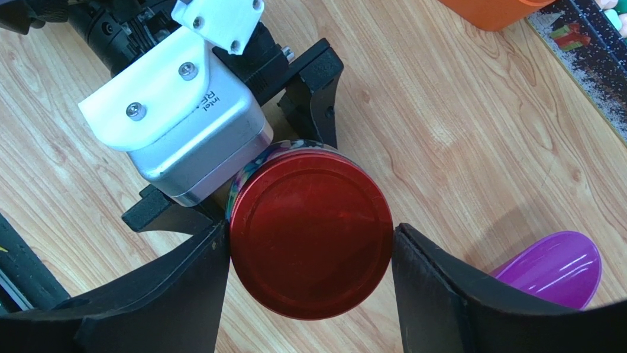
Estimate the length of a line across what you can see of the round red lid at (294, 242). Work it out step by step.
Physical size ≈ 6.1 cm
Edge pixels: (247, 290), (365, 173)
Size in pixels = √((365 - 247)² + (290 - 173)²) = 166 px
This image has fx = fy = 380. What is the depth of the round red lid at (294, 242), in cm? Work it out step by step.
Distance = focal length · physical size / size in pixels = 380 · 6.1 / 166 = 14.0 cm
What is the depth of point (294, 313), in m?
0.143
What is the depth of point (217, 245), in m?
0.130
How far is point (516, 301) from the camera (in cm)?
7.4
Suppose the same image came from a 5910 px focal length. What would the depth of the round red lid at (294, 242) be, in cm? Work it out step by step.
Distance = focal length · physical size / size in pixels = 5910 · 6.1 / 166 = 217.2 cm
